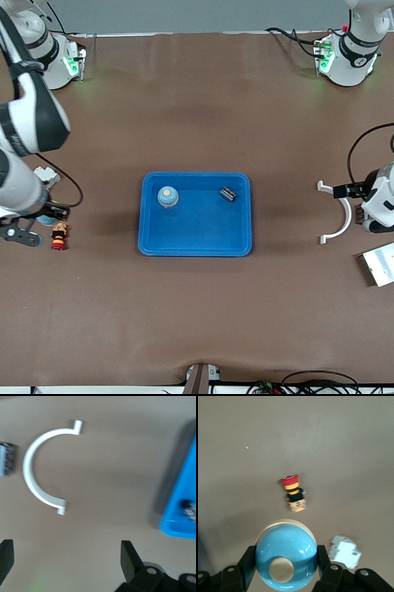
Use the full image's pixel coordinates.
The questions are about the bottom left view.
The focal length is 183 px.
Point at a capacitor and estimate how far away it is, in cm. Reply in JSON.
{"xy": [6, 459], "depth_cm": 34.3}
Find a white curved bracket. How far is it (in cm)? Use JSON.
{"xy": [28, 464], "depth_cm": 35.5}
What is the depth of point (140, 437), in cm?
35.6
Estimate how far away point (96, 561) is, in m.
0.488
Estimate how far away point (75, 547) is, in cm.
46.6
